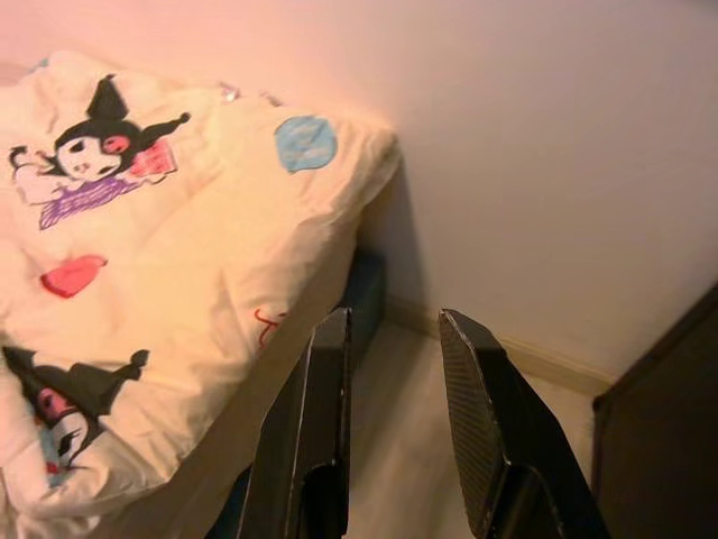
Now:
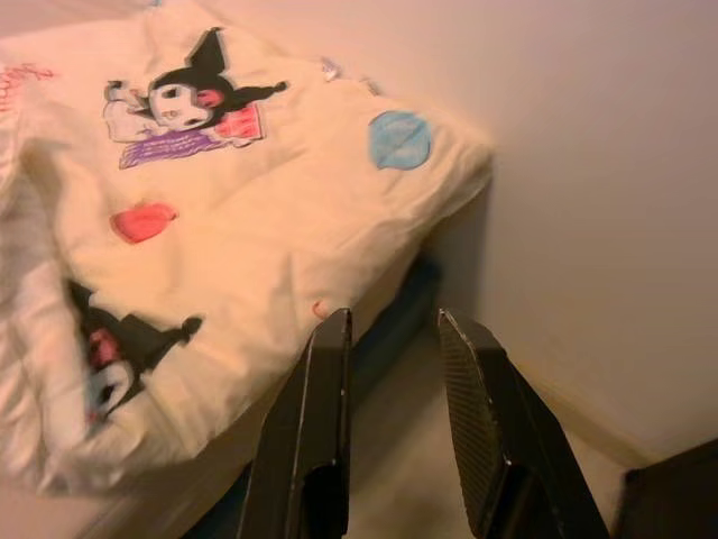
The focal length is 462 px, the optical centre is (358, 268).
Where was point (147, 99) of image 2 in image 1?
[55, 158]
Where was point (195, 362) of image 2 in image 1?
[150, 392]
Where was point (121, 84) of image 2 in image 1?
[26, 149]
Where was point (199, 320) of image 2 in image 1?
[145, 353]
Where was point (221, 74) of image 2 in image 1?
[124, 119]
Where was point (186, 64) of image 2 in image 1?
[87, 116]
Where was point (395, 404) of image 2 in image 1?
[372, 394]
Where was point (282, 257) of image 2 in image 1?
[215, 276]
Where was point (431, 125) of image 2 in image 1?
[332, 122]
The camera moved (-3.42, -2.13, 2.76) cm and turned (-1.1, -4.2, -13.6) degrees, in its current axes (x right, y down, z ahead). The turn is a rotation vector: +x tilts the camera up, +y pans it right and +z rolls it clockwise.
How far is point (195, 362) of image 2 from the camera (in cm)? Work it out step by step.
Match in image 1: (150, 392)
Lens distortion: small
With the camera's turn undone = (150, 392) rotated by (1.1, 4.2, 13.6) degrees = (169, 332)
Shift in y = 332 - 362 = -30 px
Pixels from centre = 332 - 268 = 64 px
Depth = (focal length * move down - pixels from centre * move ahead) / shift = (462 * (-2.13) - 64 * 2.76) / (-30) = (-984.06 - 176.64) / (-30) = -1160.7 / (-30) = 38.7 cm
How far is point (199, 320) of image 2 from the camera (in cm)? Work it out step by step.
Match in image 1: (145, 353)
Lens distortion: small
With the camera's turn undone = (145, 353) rotated by (1.1, 4.2, 13.6) degrees = (173, 295)
Shift in x = 173 - 199 = -26 px
Pixels from centre = 173 - 358 = -185 px
Depth = (focal length * move right - pixels from centre * move ahead) / shift = (462 * (-3.42) - (-185) * 2.76) / (-26) = (-1580.04 - (-510.6)) / (-26) = -1069.44 / (-26) = 41.1 cm
